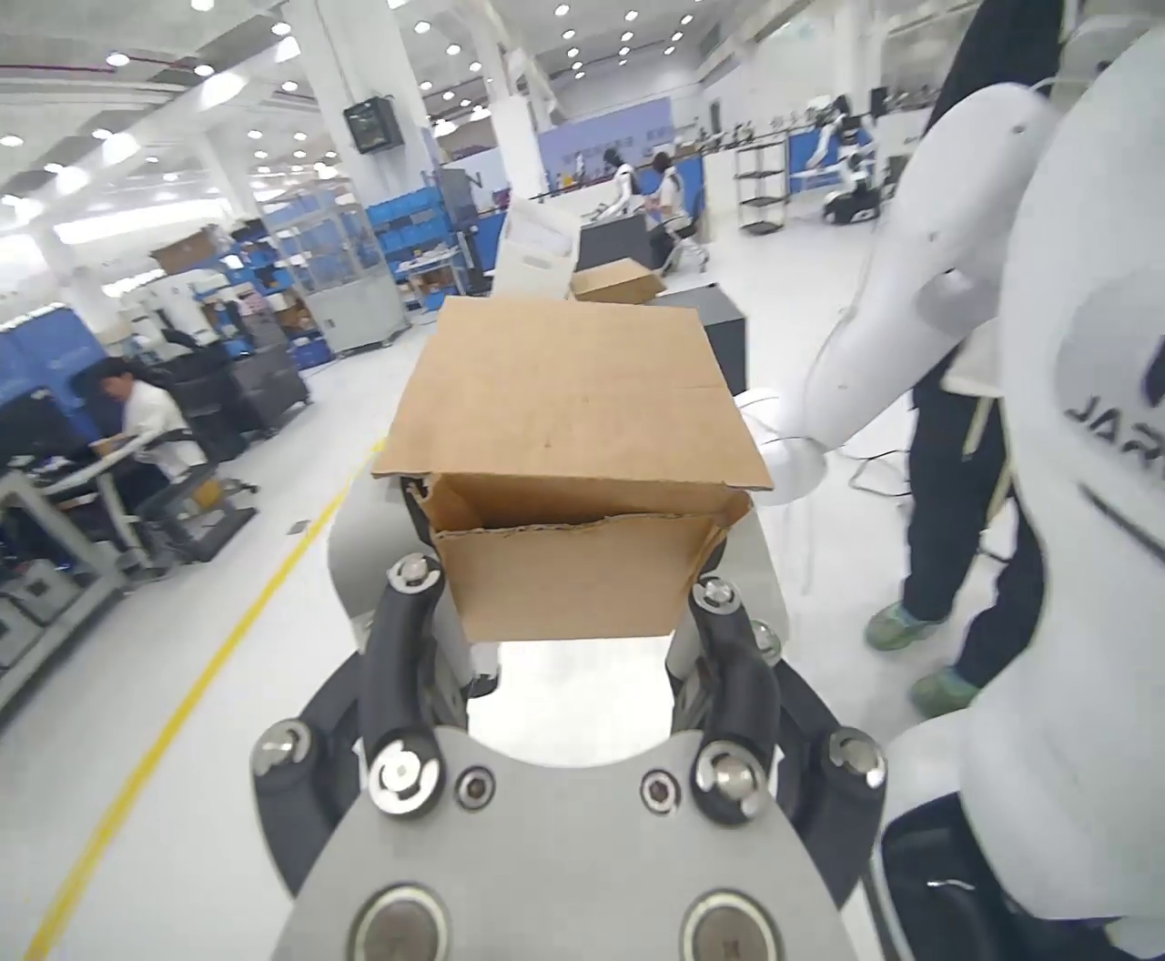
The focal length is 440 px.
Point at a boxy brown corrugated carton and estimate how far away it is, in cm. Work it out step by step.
Position in the image: (584, 451)
Endpoints: (373, 470), (766, 470)
Apparent size = 766 - 373 = 393 px
Real size ~ 8.4 cm
Distance from the camera = focal length * real size / apparent size = 440 * 8.4 / 393 = 9.4 cm
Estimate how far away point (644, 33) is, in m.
6.210
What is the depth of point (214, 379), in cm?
366.3
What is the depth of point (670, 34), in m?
6.230
